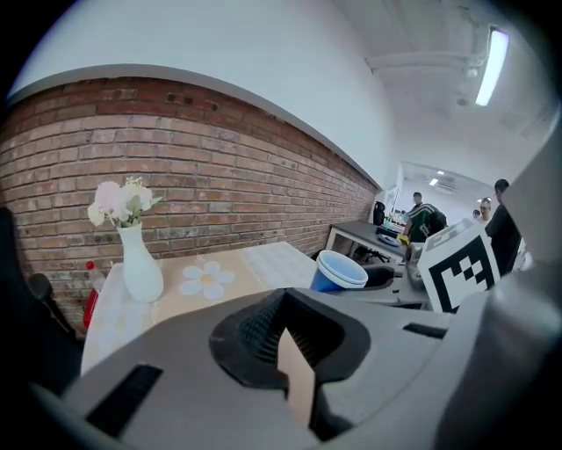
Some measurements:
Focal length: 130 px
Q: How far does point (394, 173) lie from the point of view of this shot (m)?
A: 2.360 m from the camera.
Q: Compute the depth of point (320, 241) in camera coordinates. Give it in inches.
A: Maybe 55.2 in.
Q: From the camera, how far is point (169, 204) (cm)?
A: The depth is 47.5 cm.
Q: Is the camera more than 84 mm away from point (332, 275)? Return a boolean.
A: True
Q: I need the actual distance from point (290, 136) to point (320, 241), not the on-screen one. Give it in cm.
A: roughly 105.2 cm
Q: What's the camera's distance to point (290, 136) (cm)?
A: 74.8 cm.
